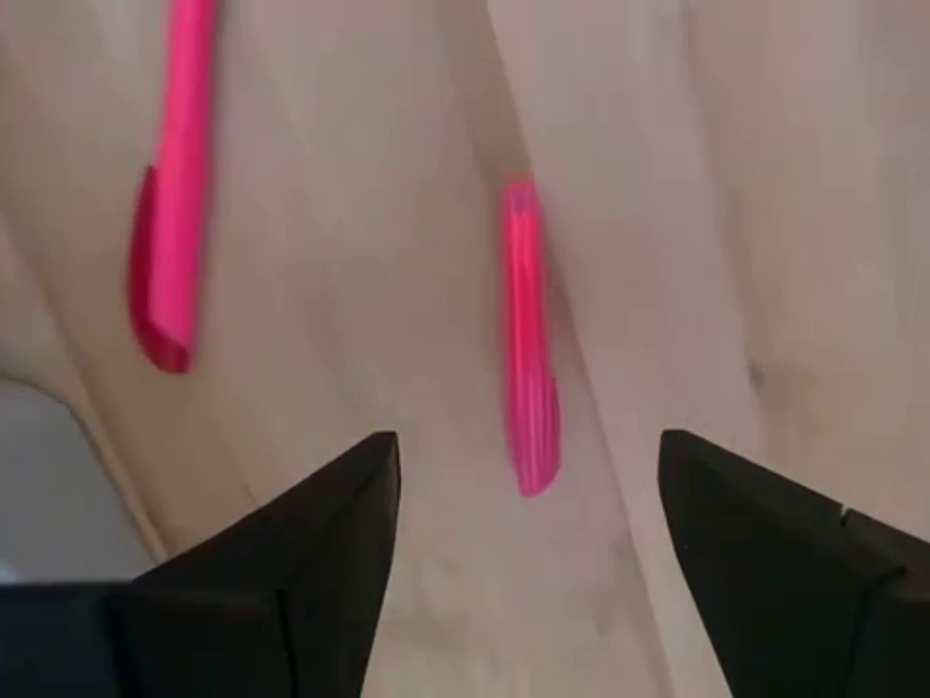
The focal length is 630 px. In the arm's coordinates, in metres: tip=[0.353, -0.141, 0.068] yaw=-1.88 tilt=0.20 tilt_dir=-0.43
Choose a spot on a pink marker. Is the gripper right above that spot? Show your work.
Pink marker: pixel (531, 377)
Spot straight below the gripper: (509, 387)
Error right in the image ≈ 0.005 m
Error up in the image ≈ 0.003 m
Image right, in the arm's axes = (cos(yaw), sin(yaw)) = (cos(-1.88), sin(-1.88)) = (-0.304, -0.953)
Image up, in the arm's axes = (-sin(yaw), cos(yaw)) = (0.953, -0.304)
Move = error right * image right + error up * image up = 0.005 * (-0.304, -0.953) + 0.003 * (0.953, -0.304) = (0.001, -0.006) m
New position = tip + move = (0.353, -0.141) + (0.001, -0.006) = (0.354, -0.147) m
Length of the move = sqrt(0.001^2 + (-0.006)^2) = 0.006 m
Lined up (within 0.02 m)? 0.006 < 0.02, so yes
